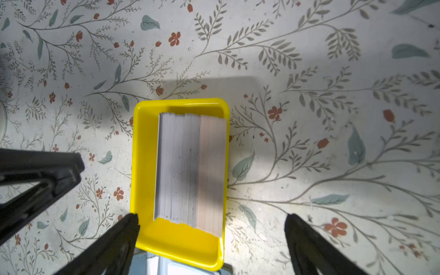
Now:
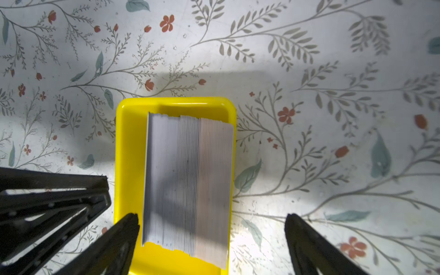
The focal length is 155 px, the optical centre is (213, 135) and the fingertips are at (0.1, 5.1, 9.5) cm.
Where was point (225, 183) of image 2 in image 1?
[220, 166]
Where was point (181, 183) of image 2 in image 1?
[185, 167]
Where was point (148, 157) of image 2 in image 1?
[159, 148]
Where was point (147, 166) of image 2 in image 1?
[158, 156]
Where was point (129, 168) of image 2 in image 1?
[143, 160]
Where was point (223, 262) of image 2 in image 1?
[219, 231]
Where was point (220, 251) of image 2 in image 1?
[217, 223]
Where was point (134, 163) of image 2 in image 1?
[148, 157]
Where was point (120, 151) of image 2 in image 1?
[136, 146]
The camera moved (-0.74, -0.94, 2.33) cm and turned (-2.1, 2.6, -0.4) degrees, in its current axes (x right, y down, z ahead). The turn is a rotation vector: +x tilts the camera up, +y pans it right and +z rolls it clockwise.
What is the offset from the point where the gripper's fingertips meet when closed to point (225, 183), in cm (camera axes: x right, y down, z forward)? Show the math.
Match in image 1: (220, 166)
Lens distortion: small
Without the rotation = (220, 166) rotated by (2.1, -2.6, 0.4) degrees = (213, 160)
Parallax in y = 160 - 183 = -23 px
Pixels from centre = 160 - 135 = 25 px
Depth = (focal length · move down - pixels from centre · move ahead) / parallax = (155 · (-0.94) - 25 · 2.33) / (-23) = (-145.7 - 58.25) / (-23) = -203.95 / (-23) = 8.9 cm
Right of the camera = (x - centre x) · depth / focal length = (225 - 213) · 8.9 / 155 = 0.7 cm
Down from the camera = (y - centre y) · depth / focal length = (183 - 135) · 8.9 / 155 = 2.8 cm
Offset = (right, down, depth) - fingertips = (0.7, 2.8, 8.9) - (0.1, 5.1, 9.5) = (0.6, -2.3, -0.6) cm
Would closing now pinch that exact spot? no
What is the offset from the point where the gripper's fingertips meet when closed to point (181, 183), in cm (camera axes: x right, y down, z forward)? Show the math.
Match in image 1: (185, 167)
Lens distortion: small
Without the rotation = (185, 167) rotated by (2.1, -2.6, 0.4) degrees = (178, 161)
Parallax in y = 161 - 183 = -22 px
Pixels from centre = 161 - 135 = 26 px
Depth = (focal length · move down - pixels from centre · move ahead) / parallax = (155 · (-0.94) - 26 · 2.33) / (-22) = (-145.7 - 60.58) / (-22) = -206.28 / (-22) = 9.4 cm
Right of the camera ≈ -1.9 cm
Down from the camera ≈ 2.7 cm
Offset = (right, down, depth) - fingertips = (-1.9, 2.7, 9.4) - (0.1, 5.1, 9.5) = (-2.0, -2.4, -0.1) cm
Would closing now pinch that exact spot? no
